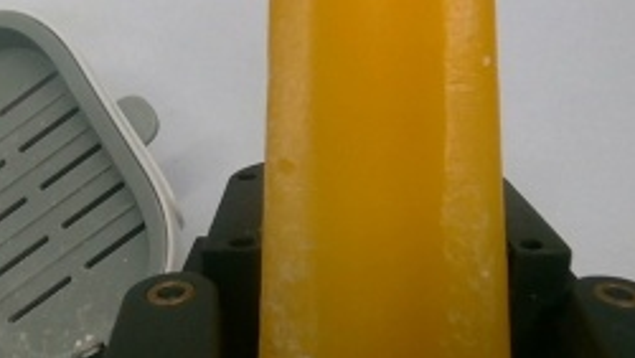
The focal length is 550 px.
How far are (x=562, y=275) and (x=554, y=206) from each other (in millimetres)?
175

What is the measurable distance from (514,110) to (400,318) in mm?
207

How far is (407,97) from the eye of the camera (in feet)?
0.254

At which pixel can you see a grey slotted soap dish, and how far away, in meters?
(1, 186), 0.192 meters

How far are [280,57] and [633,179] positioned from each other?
0.738ft

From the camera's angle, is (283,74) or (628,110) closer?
(283,74)

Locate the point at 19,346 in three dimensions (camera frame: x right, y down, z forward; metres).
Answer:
(-0.097, 0.055, 0.177)

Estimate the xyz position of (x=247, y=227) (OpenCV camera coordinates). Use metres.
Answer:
(-0.011, 0.008, 0.091)

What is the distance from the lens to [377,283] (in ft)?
0.235

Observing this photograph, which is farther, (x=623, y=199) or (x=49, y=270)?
(x=623, y=199)

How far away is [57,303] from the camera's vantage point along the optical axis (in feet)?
0.590

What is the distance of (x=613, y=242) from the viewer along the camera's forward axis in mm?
237

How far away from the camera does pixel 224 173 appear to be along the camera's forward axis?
234 millimetres

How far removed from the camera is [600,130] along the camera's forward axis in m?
0.254

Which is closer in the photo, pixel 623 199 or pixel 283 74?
pixel 283 74

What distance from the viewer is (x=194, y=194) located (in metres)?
0.230

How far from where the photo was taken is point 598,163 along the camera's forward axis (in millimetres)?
249

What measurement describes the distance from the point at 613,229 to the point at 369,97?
20.6 centimetres
